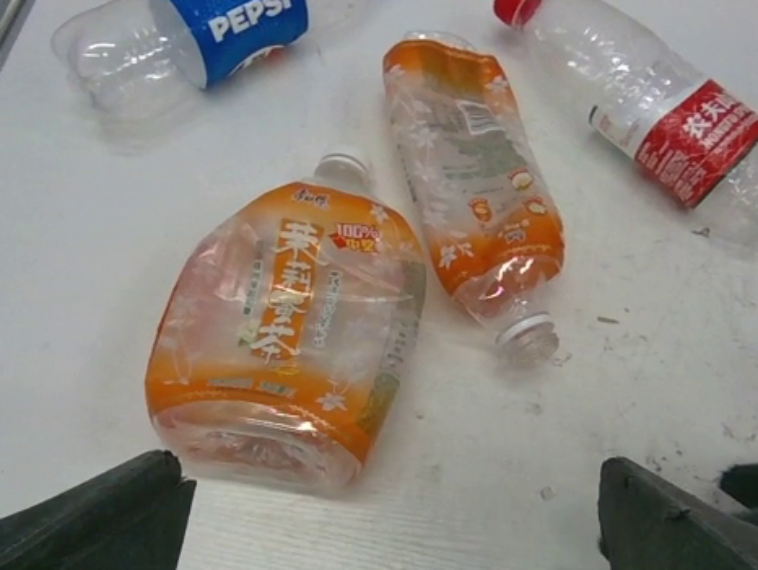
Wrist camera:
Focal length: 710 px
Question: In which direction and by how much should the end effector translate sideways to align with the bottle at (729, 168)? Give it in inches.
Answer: Roughly 7.1 in to the right.

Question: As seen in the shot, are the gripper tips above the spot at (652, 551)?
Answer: Yes.

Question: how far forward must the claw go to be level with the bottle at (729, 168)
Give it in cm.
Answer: 26.4 cm.

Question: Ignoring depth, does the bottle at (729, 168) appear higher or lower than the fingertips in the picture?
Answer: The bottle at (729, 168) is higher in the picture.

